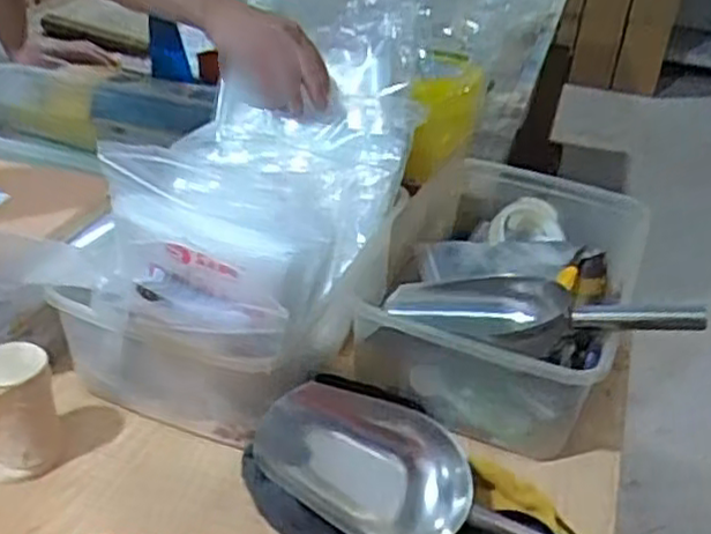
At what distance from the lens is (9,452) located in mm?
658

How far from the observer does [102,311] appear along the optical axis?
0.662 meters

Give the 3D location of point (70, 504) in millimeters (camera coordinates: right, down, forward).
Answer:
(-233, 195, 655)

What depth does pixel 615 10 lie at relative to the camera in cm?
274.3

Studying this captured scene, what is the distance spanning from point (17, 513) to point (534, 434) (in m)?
0.449

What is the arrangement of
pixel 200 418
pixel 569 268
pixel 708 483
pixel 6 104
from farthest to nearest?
1. pixel 708 483
2. pixel 6 104
3. pixel 569 268
4. pixel 200 418

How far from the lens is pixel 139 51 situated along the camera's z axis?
135.9cm

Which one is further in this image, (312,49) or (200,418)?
(312,49)

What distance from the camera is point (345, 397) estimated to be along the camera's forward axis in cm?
64.0

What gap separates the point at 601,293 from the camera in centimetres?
83.7

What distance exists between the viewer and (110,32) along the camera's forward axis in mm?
1326

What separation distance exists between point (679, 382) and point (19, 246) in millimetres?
1643

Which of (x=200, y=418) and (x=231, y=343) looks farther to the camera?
(x=200, y=418)

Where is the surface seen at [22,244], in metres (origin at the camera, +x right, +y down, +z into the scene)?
(-0.272, -0.018, 0.657)

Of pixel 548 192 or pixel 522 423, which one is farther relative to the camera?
pixel 548 192

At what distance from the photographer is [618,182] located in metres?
2.278

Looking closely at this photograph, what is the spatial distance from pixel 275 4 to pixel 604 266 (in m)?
0.545

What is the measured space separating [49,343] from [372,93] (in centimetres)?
43.2

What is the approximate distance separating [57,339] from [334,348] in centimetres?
26.9

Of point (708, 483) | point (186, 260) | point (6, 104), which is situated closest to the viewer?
point (186, 260)

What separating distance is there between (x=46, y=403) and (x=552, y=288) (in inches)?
17.91

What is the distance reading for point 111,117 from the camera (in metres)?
1.144

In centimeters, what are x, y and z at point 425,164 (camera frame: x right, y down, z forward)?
(7.9, -11.6, 92.7)
